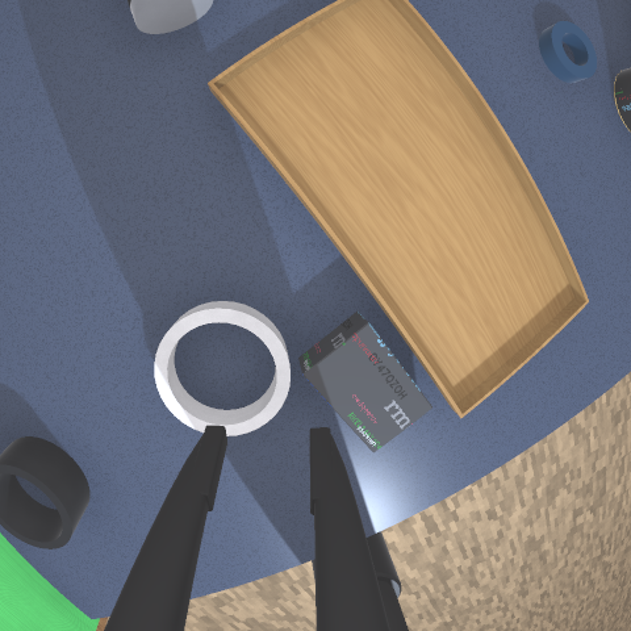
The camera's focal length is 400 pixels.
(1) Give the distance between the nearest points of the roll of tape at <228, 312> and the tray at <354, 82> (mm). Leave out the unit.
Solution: 68
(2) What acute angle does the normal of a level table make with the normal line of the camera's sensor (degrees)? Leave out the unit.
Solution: 15
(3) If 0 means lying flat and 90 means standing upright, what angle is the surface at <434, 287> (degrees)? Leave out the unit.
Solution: 0
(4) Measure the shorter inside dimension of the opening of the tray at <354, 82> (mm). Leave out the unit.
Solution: 149
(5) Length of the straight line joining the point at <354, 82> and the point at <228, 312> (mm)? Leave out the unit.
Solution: 183
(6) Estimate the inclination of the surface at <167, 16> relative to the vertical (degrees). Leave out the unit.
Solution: 0
